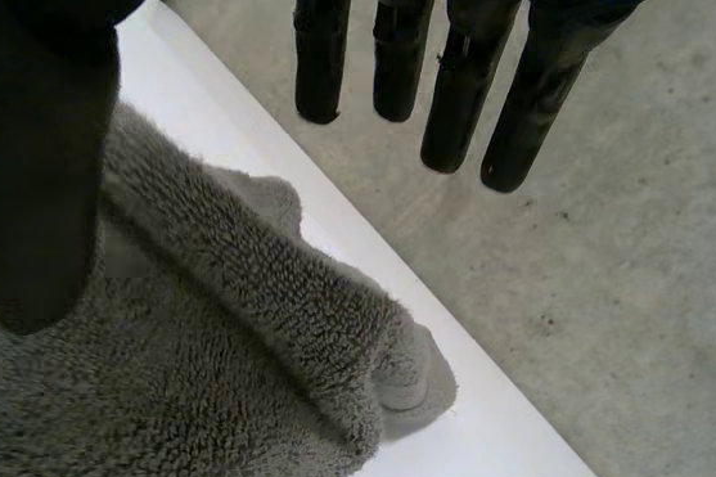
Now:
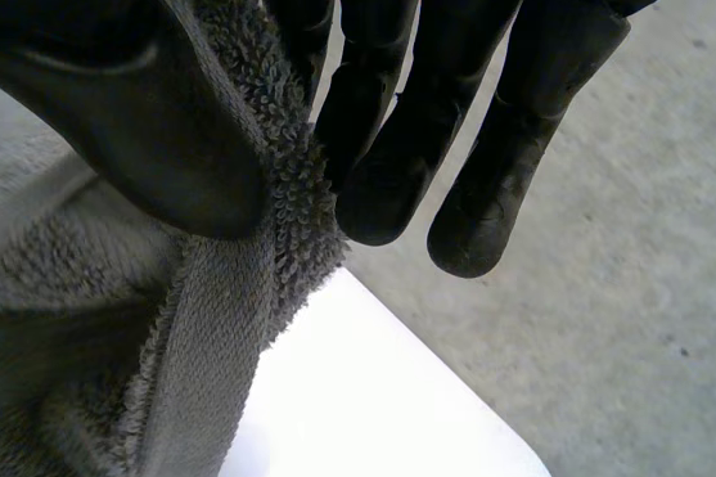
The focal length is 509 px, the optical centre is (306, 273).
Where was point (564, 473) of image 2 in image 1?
out of view
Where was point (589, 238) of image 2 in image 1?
out of view
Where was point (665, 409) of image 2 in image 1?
out of view
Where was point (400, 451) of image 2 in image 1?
out of view
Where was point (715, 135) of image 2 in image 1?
out of view
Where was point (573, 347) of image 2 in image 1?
out of view
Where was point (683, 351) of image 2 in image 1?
out of view
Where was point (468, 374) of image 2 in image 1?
out of view
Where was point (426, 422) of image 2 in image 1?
out of view
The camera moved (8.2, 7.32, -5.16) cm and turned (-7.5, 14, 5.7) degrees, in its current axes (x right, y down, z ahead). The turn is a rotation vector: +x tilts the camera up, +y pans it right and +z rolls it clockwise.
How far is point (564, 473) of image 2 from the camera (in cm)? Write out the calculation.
Same point in image 1: out of view, so can't triangulate
Depth ≈ 64.1 cm
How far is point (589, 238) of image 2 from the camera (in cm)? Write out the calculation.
Same point in image 1: out of view, so can't triangulate
Depth ≈ 59.0 cm
